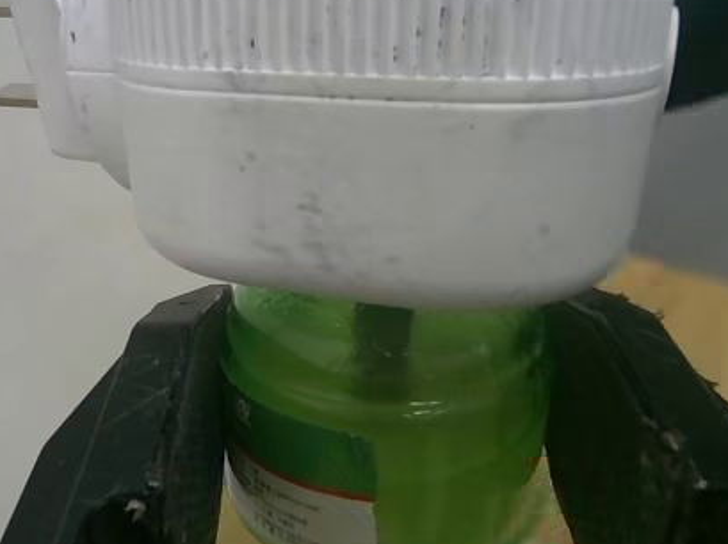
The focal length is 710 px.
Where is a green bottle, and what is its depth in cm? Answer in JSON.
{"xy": [380, 445], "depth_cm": 7.3}
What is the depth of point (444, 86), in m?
0.053
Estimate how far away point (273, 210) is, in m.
0.057
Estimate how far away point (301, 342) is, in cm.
7.5
